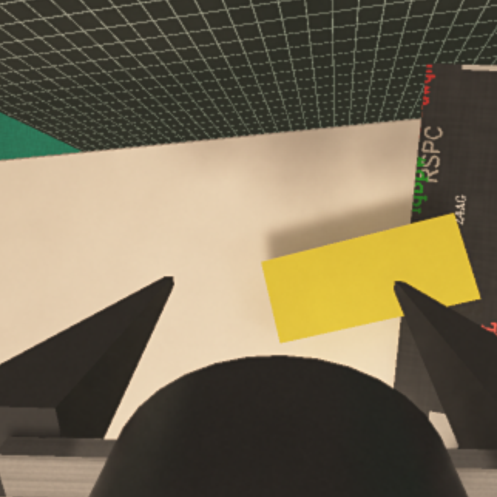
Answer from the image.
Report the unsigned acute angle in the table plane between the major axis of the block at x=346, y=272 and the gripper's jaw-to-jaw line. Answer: 15 deg
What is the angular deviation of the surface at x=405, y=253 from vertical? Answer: 90 deg
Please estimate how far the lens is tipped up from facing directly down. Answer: 14 deg
